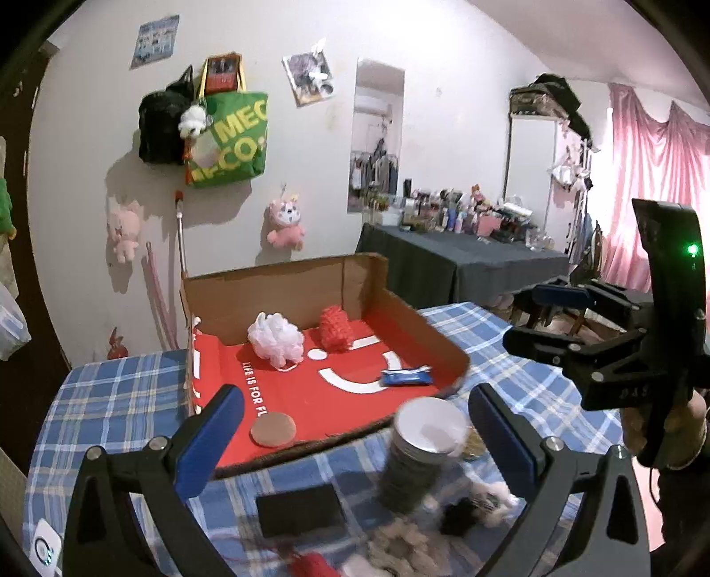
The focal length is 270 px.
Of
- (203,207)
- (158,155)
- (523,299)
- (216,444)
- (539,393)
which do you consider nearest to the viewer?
(216,444)

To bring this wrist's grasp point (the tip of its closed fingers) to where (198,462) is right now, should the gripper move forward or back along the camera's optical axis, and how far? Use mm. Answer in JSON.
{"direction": "back", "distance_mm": 64}

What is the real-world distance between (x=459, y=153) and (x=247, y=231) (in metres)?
1.37

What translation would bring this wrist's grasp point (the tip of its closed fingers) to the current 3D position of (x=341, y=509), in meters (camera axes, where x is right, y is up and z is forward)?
(-0.011, -0.125, 0.043)

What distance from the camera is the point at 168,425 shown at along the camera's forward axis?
279 mm

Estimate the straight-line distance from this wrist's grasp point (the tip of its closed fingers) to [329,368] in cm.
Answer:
30.2

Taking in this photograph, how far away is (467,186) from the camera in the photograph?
1615mm

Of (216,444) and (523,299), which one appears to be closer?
(216,444)

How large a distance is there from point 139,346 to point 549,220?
2696 mm

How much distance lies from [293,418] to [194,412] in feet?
0.42

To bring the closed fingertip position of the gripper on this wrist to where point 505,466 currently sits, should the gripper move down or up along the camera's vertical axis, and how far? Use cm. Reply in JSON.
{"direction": "down", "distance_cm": 1.9}

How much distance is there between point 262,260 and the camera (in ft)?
4.14

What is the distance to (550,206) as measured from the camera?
1.45 m

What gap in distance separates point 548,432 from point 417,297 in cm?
83.6

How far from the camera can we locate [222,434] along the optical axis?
0.280 ft

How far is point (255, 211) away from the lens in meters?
1.14

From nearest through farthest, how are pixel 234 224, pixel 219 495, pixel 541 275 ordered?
pixel 219 495
pixel 234 224
pixel 541 275

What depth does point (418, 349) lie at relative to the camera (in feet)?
1.46

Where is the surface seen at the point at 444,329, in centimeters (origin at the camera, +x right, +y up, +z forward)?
(18.8, -4.6, 55.5)

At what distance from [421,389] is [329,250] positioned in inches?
44.24

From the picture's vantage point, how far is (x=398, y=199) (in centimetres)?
137.6

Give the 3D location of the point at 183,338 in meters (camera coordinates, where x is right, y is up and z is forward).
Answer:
(-0.902, -0.158, 1.222)

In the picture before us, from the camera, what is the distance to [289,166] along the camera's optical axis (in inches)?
43.74

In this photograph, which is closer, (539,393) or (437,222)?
(539,393)

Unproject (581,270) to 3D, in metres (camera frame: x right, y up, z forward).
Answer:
(1.798, 0.304, 1.594)

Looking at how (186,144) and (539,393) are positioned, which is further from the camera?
(186,144)

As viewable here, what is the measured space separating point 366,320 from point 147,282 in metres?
1.11
